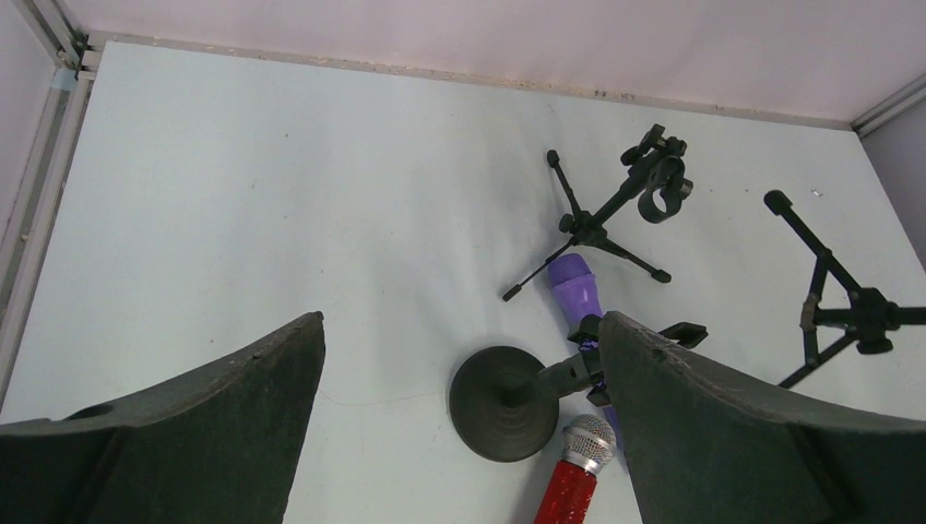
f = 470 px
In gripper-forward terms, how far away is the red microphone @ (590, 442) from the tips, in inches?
Still 2.6 in.

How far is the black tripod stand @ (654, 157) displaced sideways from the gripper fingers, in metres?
From here, 0.162 m to the right.

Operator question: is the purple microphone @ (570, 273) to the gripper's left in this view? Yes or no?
No

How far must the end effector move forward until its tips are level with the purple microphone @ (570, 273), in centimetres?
About 22.7 cm.

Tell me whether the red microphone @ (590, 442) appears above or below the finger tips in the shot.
The red microphone @ (590, 442) appears below the finger tips in the shot.

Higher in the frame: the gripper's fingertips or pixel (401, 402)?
The gripper's fingertips are higher in the frame.

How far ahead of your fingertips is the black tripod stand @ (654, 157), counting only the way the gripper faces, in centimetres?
Roughly 24.2 cm.

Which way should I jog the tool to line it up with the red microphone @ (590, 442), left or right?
Hmm, right.

